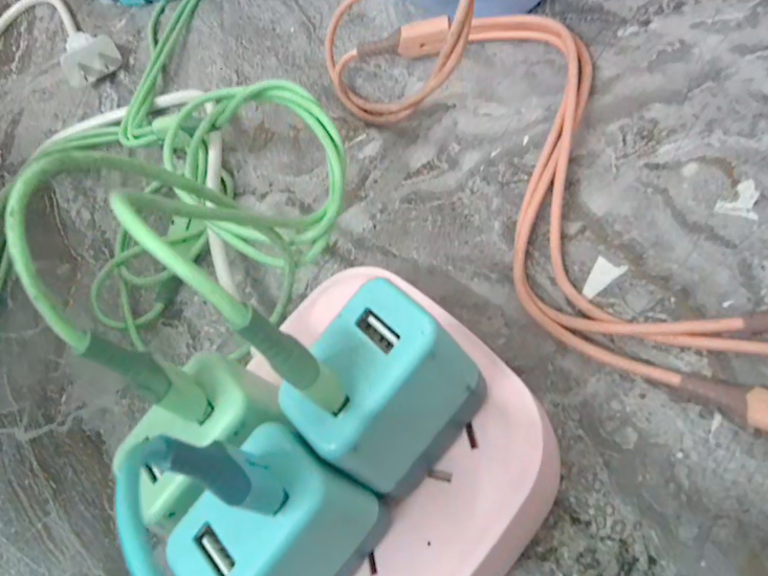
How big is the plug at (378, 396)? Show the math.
Real size ≈ 3.9 cm
Opposite edges: (325, 459), (440, 324)
Size in the image = √((440 − 325)² + (459 − 324)²) = 177 px
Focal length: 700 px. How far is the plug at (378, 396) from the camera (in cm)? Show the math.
Depth = focal length × real size ÷ size in the image = 700 × 3.9 ÷ 177 = 15.4 cm
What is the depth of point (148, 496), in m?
0.173
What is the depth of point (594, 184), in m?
0.245
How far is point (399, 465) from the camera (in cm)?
17.5
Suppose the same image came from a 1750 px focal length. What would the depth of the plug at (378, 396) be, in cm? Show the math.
Depth = focal length × real size ÷ size in the image = 1750 × 3.9 ÷ 177 = 38.6 cm
